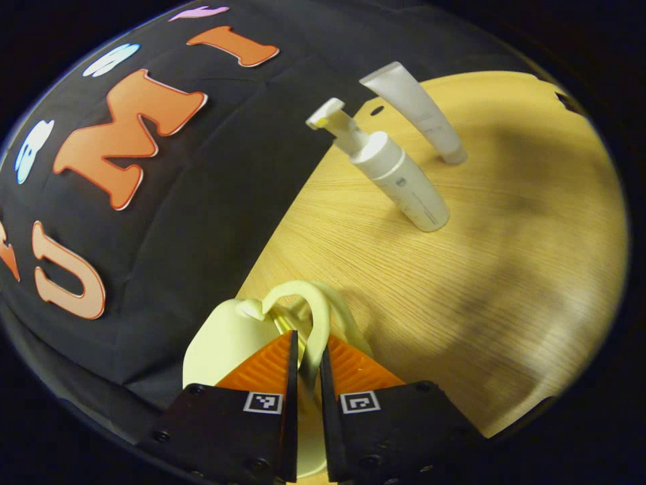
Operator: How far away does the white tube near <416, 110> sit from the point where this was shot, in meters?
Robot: 0.197
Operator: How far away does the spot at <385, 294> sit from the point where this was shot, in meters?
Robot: 0.271
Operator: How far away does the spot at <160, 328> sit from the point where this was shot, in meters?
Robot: 0.522
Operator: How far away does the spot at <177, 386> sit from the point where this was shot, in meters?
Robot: 0.530
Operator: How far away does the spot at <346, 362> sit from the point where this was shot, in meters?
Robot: 0.098
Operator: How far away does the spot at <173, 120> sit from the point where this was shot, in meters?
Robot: 0.381
